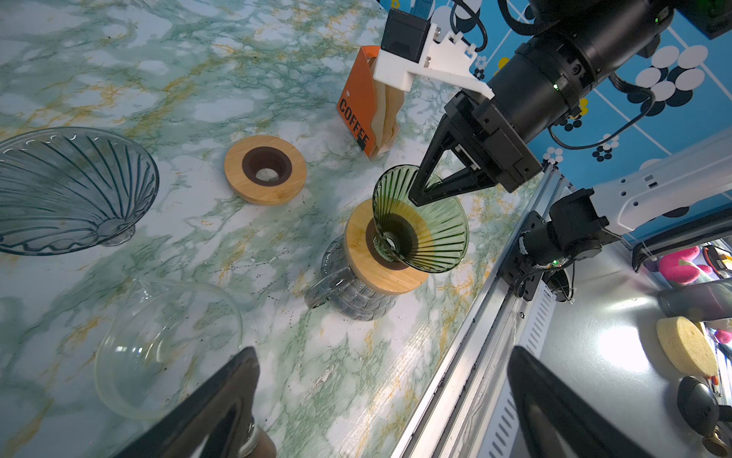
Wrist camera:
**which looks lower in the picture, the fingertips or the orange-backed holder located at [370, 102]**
In the picture, the fingertips appear lower than the orange-backed holder located at [370, 102].

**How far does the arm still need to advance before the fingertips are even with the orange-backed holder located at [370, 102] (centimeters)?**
36.6 cm ahead.

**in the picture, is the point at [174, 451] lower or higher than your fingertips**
The point at [174, 451] is lower in the picture.

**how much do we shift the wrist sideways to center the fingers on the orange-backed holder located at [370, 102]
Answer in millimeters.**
That's 13 mm to the left.

